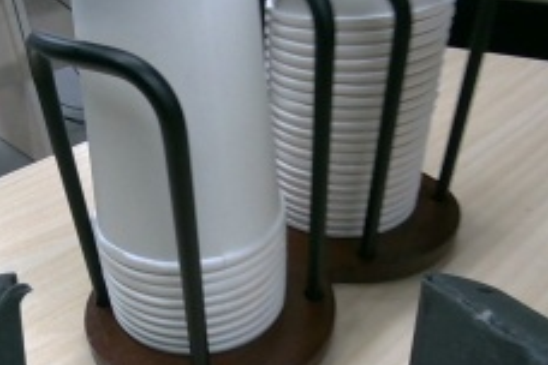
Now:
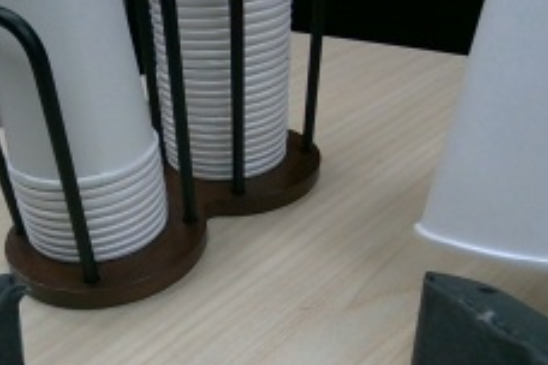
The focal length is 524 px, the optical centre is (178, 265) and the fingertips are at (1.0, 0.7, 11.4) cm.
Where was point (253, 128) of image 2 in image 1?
[396, 176]
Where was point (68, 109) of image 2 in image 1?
[198, 181]
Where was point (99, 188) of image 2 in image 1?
[220, 272]
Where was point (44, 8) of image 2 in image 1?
[170, 43]
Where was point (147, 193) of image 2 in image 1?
[272, 271]
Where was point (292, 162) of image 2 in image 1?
[425, 213]
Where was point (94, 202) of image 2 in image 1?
[213, 288]
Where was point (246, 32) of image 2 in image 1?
[408, 61]
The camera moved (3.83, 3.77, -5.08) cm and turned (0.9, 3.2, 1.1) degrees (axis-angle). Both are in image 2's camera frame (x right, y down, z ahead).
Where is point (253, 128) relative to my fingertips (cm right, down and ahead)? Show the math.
In image 1: (396, 176)
Lens distortion: small
Corrected for the turn = (396, 176) rotated by (-0.9, -3.2, -1.1) degrees = (360, 182)
Disparity in x = 360 - 253 = 107 px
Pixels from centre = 360 - 178 = 182 px
Depth = (focal length * move right - pixels from centre * move ahead) / disparity = (524 * 3.83 - 182 * (-5.08)) / 107 = (2006.92 - (-924.56)) / 107 = 2931.48 / 107 = 27.4 cm
Right of the camera = (x - centre x) * depth / focal length = (253 - 178) * 27.4 / 524 = 3.9 cm
Down from the camera = (y - centre y) * depth / focal length = (128 - 265) * 27.4 / 524 = -7.2 cm
Offset = (right, down, depth) - fingertips = (3.9, -7.2, 27.4) - (1.0, 0.7, 11.4) = (2.9, -7.9, 16.0) cm
Between the fingers? no
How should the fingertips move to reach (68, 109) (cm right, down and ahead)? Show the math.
In image 1: (198, 181)
Lens distortion: small
Corrected for the turn = (198, 181) rotated by (-0.9, -3.2, -1.1) degrees = (167, 189)
Disparity in x = 167 - 68 = 99 px
Pixels from centre = 167 - 178 = -11 px
Depth = (focal length * move right - pixels from centre * move ahead) / disparity = (524 * 3.83 - (-11) * (-5.08)) / 99 = (2006.92 - 55.88) / 99 = 1951.04 / 99 = 19.7 cm
Right of the camera = (x - centre x) * depth / focal length = (68 - 178) * 19.7 / 524 = -4.1 cm
Down from the camera = (y - centre y) * depth / focal length = (109 - 265) * 19.7 / 524 = -5.9 cm
Offset = (right, down, depth) - fingertips = (-4.1, -5.9, 19.7) - (1.0, 0.7, 11.4) = (-5.1, -6.6, 8.3) cm
Between the fingers? no
